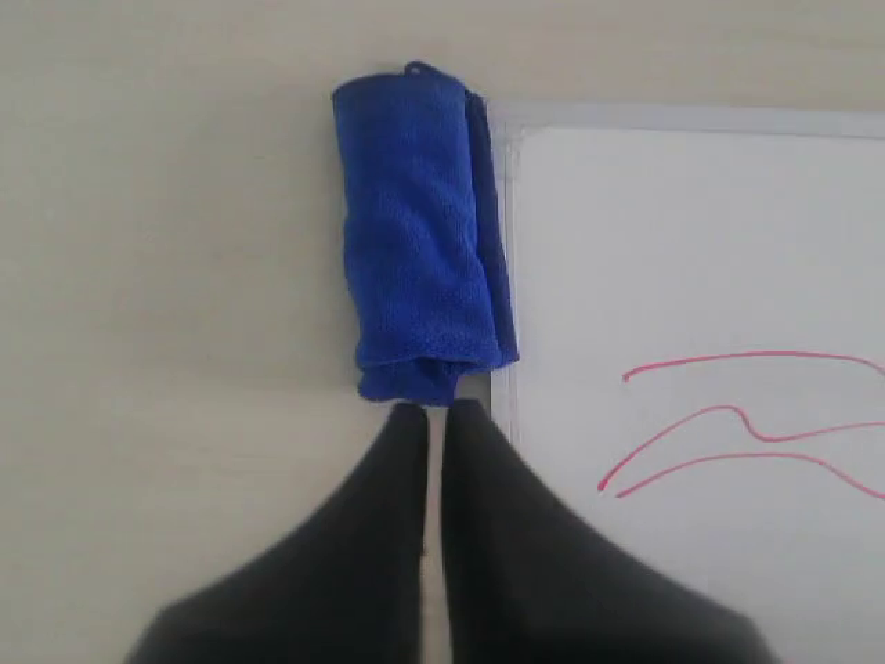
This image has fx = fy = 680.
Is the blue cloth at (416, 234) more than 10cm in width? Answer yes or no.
no

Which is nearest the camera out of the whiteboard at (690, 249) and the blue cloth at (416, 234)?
blue cloth

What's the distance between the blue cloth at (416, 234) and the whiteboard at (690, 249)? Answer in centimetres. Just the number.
15.0

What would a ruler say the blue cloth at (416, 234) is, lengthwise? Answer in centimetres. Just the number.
16.1

